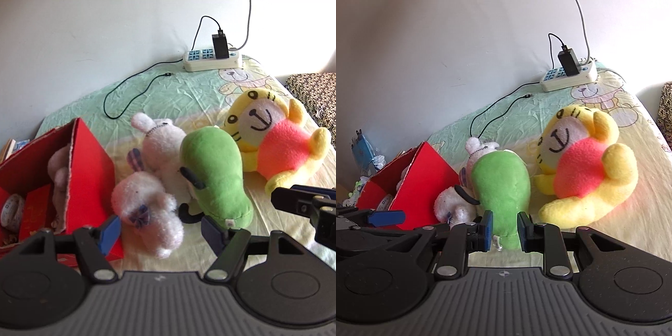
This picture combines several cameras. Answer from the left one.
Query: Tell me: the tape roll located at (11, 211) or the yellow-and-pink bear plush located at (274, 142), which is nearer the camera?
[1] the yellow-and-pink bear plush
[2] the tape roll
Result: 1
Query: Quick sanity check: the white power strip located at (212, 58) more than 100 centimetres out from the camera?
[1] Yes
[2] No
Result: 2
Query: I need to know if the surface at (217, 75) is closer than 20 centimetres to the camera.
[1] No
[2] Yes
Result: 1
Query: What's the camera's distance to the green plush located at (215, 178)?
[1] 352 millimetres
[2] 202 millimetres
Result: 2
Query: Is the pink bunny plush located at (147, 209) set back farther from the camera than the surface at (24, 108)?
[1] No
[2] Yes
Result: 1
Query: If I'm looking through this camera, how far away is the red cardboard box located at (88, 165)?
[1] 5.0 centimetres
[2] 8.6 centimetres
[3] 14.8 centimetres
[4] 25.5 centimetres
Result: 4
